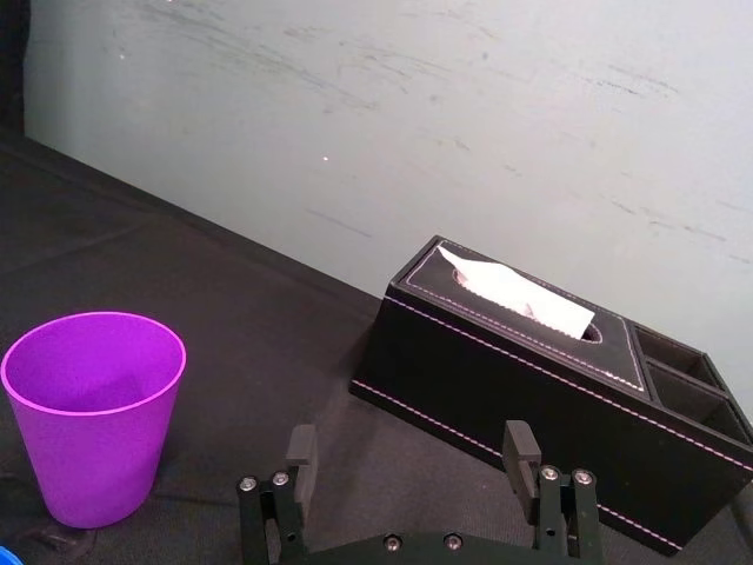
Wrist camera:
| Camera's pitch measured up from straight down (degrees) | 64 |
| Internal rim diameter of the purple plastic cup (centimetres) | 6 |
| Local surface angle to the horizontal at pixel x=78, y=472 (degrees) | 83 |
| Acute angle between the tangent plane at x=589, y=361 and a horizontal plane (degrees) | 0 |
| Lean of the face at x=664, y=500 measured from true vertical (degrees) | 1 |
